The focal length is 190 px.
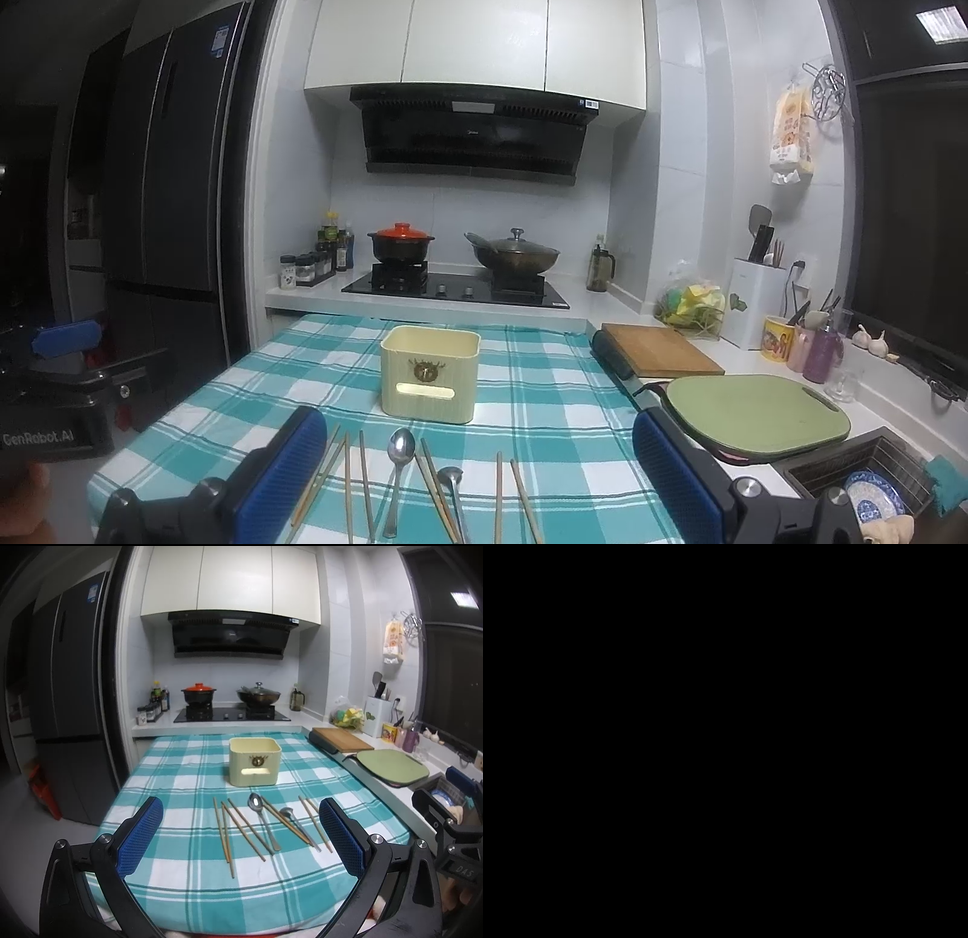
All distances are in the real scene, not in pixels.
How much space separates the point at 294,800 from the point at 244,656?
127.8 cm

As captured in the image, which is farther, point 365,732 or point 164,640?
point 164,640

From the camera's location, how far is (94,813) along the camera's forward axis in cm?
104.5

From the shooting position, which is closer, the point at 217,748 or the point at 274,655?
the point at 217,748

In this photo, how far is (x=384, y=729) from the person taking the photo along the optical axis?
0.888 meters

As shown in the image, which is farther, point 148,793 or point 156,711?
point 156,711

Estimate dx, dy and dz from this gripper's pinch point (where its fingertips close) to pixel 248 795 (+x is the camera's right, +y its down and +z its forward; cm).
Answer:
(2.5, 11.6, 42.1)

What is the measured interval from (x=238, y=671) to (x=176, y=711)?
600mm

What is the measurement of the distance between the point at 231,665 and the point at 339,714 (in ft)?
3.051

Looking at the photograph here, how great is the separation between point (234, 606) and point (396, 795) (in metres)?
1.283

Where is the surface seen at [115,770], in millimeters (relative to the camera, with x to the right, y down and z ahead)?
(-754, 148, 948)

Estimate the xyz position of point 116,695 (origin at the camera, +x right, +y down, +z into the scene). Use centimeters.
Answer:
(-65.0, -26.4, 80.0)

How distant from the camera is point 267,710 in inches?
50.77

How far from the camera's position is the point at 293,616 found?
101.6cm

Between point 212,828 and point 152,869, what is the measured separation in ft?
0.597

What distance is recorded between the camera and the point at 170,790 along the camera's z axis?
552 millimetres

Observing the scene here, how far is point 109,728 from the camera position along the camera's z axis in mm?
849

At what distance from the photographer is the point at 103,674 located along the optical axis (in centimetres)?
73.5

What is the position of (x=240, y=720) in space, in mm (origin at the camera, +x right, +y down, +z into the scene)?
(3, -158, 1138)

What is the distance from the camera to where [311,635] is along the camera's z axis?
1224 mm

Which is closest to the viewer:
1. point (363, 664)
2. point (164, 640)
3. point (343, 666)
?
point (363, 664)

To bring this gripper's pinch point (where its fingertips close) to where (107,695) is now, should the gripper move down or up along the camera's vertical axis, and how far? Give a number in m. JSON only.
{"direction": "up", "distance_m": 0.300}

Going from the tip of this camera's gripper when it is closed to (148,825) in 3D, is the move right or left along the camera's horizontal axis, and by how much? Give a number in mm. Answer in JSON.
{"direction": "left", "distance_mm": 50}

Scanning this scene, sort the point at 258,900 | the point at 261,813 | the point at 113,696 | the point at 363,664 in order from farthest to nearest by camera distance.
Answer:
1. the point at 363,664
2. the point at 113,696
3. the point at 261,813
4. the point at 258,900

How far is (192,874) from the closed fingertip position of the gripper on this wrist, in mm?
283

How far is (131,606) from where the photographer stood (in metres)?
0.692

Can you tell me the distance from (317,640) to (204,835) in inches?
55.73
